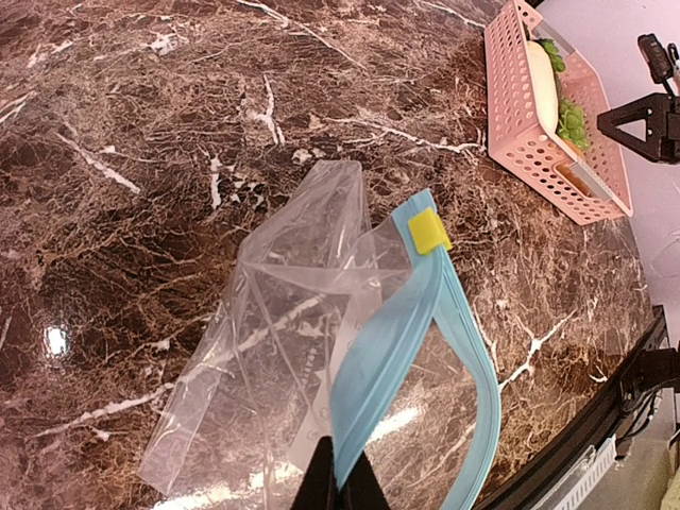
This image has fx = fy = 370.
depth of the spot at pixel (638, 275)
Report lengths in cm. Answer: 48.4 cm.
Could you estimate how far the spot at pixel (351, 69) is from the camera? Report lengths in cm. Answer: 31.8 cm.
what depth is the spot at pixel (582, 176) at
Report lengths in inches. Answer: 12.4 in.
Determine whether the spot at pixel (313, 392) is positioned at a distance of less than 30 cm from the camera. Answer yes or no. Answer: Yes.
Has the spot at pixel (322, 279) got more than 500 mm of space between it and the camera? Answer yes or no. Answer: No.
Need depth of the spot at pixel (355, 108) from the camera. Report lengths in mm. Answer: 306 mm.
